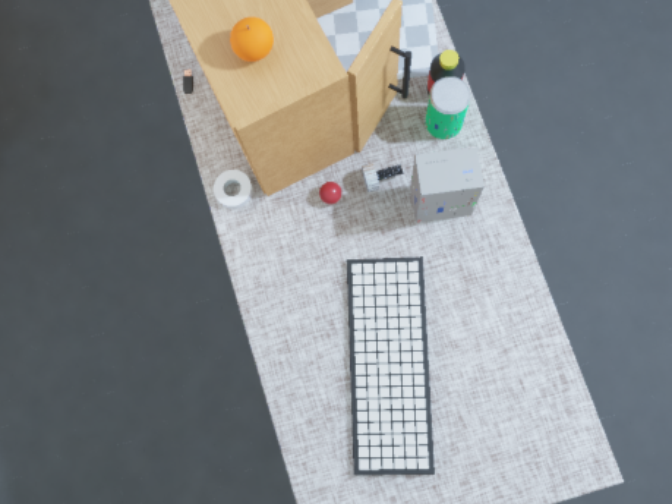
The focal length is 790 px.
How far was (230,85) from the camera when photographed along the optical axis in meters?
1.11

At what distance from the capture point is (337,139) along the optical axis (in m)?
1.31

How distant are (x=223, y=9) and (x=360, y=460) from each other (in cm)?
73.1

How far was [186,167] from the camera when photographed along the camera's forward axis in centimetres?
239.1

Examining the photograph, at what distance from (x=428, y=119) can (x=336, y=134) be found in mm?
185

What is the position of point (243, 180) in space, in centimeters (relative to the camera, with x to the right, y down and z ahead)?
(-16.4, -12.6, 139.3)

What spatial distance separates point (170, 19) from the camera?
4.888 ft

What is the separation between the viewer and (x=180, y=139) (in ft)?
7.91

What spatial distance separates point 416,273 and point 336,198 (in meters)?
0.19

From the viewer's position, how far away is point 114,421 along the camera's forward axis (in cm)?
223.4

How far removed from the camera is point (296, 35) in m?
1.12

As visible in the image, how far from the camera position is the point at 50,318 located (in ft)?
7.57

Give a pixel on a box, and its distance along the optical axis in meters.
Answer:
[445, 183], 1.220 meters

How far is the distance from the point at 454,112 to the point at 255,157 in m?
0.34

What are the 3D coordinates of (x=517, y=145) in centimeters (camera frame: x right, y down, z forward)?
(53.1, -31.2, 235.5)
